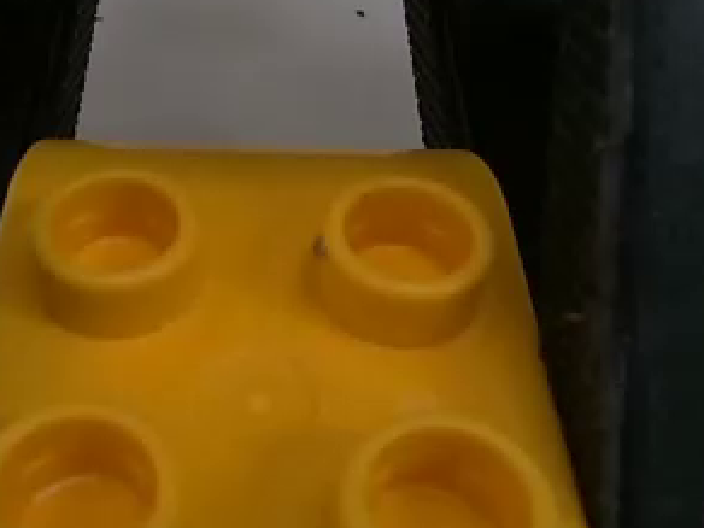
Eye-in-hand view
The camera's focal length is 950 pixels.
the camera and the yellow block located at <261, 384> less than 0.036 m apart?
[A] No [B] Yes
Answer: [A]
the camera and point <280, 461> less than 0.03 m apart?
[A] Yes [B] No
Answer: [B]
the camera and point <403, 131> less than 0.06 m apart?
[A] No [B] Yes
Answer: [A]
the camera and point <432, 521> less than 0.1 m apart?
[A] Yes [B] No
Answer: [A]
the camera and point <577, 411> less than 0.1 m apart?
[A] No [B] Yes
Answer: [B]
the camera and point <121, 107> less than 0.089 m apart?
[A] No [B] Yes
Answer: [A]
